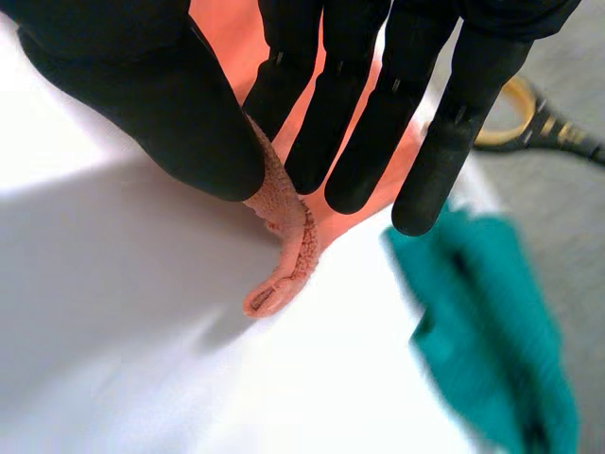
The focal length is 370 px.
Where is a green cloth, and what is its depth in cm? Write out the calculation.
Position in the image: (486, 338)
Opposite edges: (424, 359), (550, 318)
Apparent span = √((550 - 424)² + (359 - 318)²) = 133 px
Real span ≈ 9.8 cm
Distance from the camera = focal length · real span / apparent span = 370 · 9.8 / 133 = 27.3 cm
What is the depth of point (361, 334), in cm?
23.9
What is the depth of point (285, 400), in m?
0.182
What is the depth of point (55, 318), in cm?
13.2
